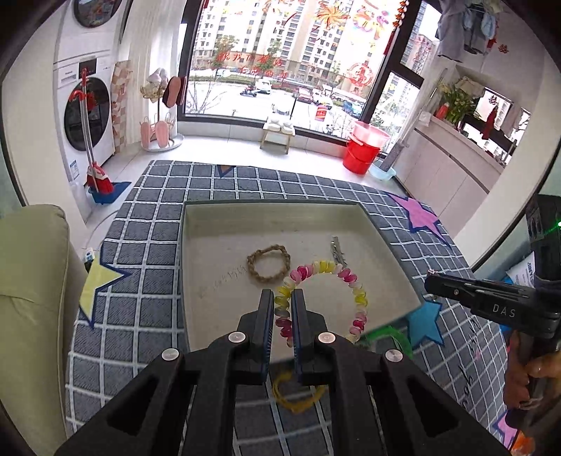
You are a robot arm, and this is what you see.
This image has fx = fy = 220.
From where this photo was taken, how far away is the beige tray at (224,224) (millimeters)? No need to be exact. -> Around 294mm
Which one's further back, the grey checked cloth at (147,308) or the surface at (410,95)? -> The surface at (410,95)
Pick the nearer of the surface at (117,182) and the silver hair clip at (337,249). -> The silver hair clip at (337,249)
